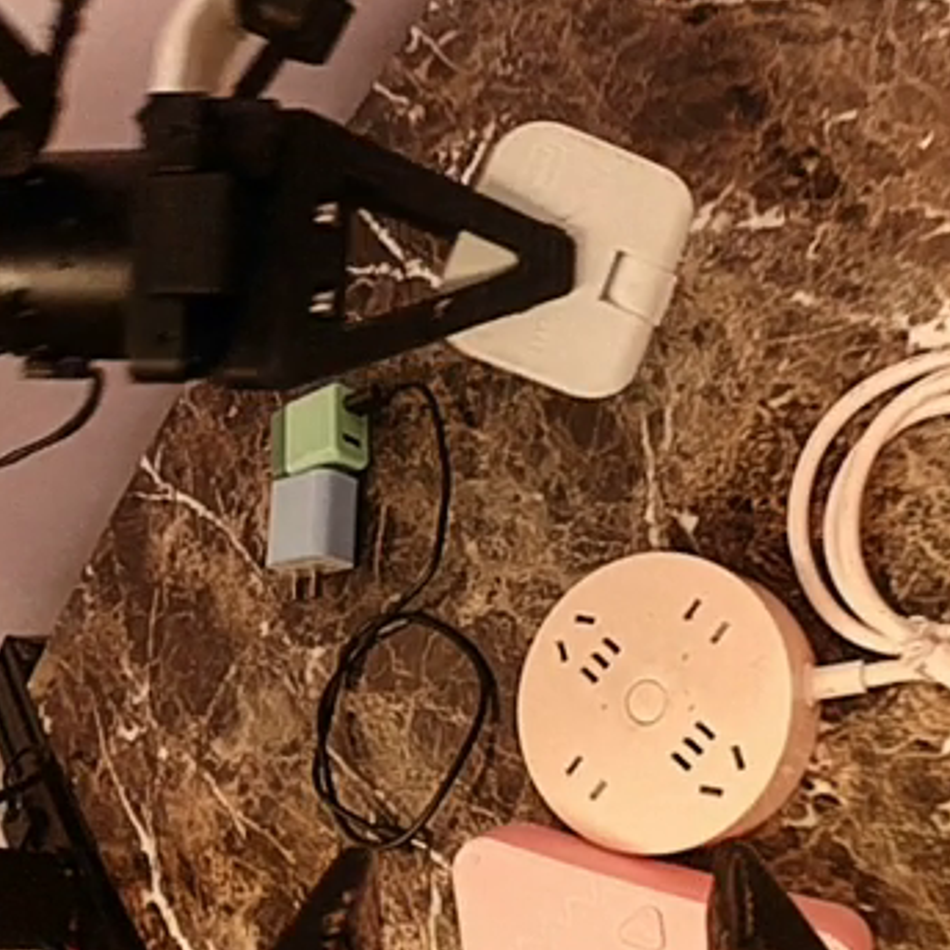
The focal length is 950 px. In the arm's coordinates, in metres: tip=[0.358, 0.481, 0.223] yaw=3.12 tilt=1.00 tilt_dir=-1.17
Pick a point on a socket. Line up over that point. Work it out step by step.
Socket: at (666, 716)
Spot straight below the gripper: (921, 822)
Error right in the picture: about -0.074 m
Error up in the picture: about 0.040 m
Picture right, in the arm's axes = (cos(yaw), sin(yaw)) = (cos(3.12), sin(3.12)) = (-1.000, 0.022)
Picture up, in the arm's axes = (-sin(yaw), cos(yaw)) = (-0.022, -1.000)
Move = error right * picture right + error up * picture up = -0.074 * (-1.000, 0.022) + 0.040 * (-0.022, -1.000) = (0.073, -0.042) m
New position = tip + move = (0.358, 0.481) + (0.073, -0.042) = (0.431, 0.439) m
Distance to move = sqrt(0.073^2 + (-0.042)^2) = 0.084 m
Already lined up (within 0.02 m)? 0.084 >= 0.02, so no
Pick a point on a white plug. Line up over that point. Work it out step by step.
White plug: at (592, 343)
Spot straight below the gripper: (921, 822)
Error right in the picture: about -0.049 m
Error up in the picture: about 0.127 m
Picture right, in the arm's axes = (cos(yaw), sin(yaw)) = (cos(3.12), sin(3.12)) = (-1.000, 0.022)
Picture up, in the arm's axes = (-sin(yaw), cos(yaw)) = (-0.022, -1.000)
Move = error right * picture right + error up * picture up = -0.049 * (-1.000, 0.022) + 0.127 * (-0.022, -1.000) = (0.046, -0.128) m
New position = tip + move = (0.358, 0.481) + (0.046, -0.128) = (0.404, 0.353) m
Distance to move = sqrt(0.046^2 + (-0.128)^2) = 0.136 m
Already lined up (within 0.02 m)? 0.136 >= 0.02, so no
